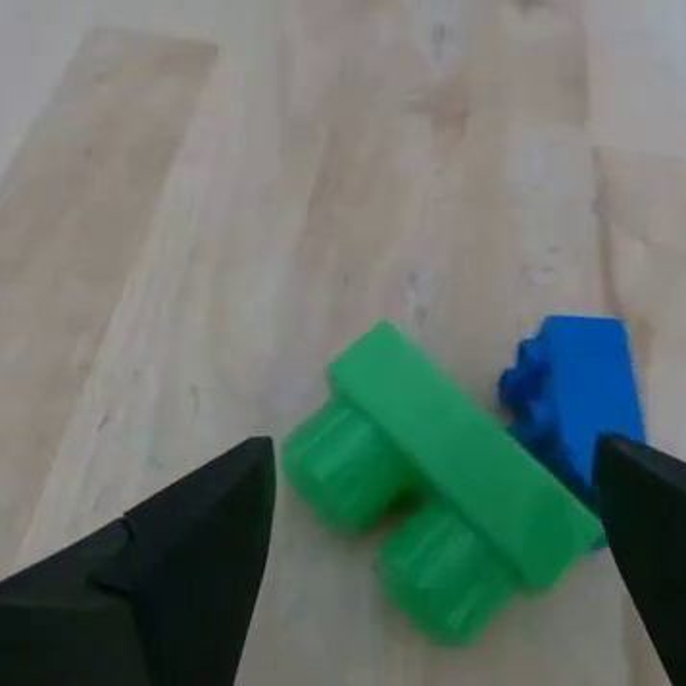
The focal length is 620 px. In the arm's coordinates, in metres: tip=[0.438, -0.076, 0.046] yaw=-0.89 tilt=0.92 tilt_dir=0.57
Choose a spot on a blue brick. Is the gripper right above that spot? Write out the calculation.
Blue brick: pixel (581, 396)
Going straight down, the gripper lands at: (397, 515)
Error right in the picture ≈ 0.037 m
Error up in the picture ≈ 0.020 m
Picture right, in the arm's axes = (cos(yaw), sin(yaw)) = (cos(-0.89), sin(-0.89)) = (0.629, -0.777)
Picture up, in the arm's axes = (-sin(yaw), cos(yaw)) = (0.777, 0.629)
Move = error right × picture right + error up × picture up = 0.037 × (0.629, -0.777) + 0.020 × (0.777, 0.629) = (0.039, -0.016) m
Target = tip + move = (0.438, -0.076) + (0.039, -0.016) = (0.477, -0.092) m
Distance to move = √(0.039² + (-0.016)²) = 0.042 m
Lined up (within 0.02 m)? 0.042 ≥ 0.02, so no
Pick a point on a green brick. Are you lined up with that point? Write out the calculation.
Green brick: pixel (425, 483)
Going straight down, the gripper lands at: (397, 515)
Error right in the picture ≈ 0.005 m
Error up in the picture ≈ 0.005 m
Picture right, in the arm's axes = (cos(yaw), sin(yaw)) = (cos(-0.89), sin(-0.89)) = (0.629, -0.777)
Picture up, in the arm's axes = (-sin(yaw), cos(yaw)) = (0.777, 0.629)
Move = error right × picture right + error up × picture up = 0.005 × (0.629, -0.777) + 0.005 × (0.777, 0.629) = (0.007, -0.001) m
Target = tip + move = (0.438, -0.076) + (0.007, -0.001) = (0.445, -0.077) m
Distance to move = √(0.007² + (-0.001)²) = 0.007 m
Lined up (within 0.02 m)? 0.007 < 0.02, so yes
